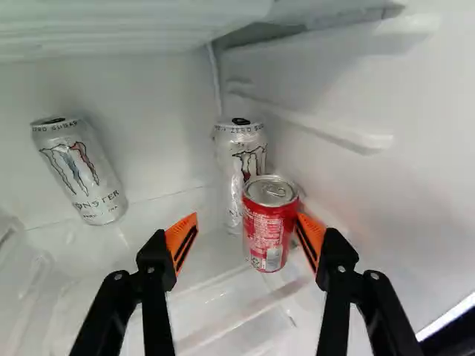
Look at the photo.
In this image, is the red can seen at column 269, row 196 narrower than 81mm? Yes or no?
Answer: Yes
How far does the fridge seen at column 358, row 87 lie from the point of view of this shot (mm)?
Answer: 117mm
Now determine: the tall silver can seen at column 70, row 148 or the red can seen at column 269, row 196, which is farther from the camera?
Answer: The tall silver can
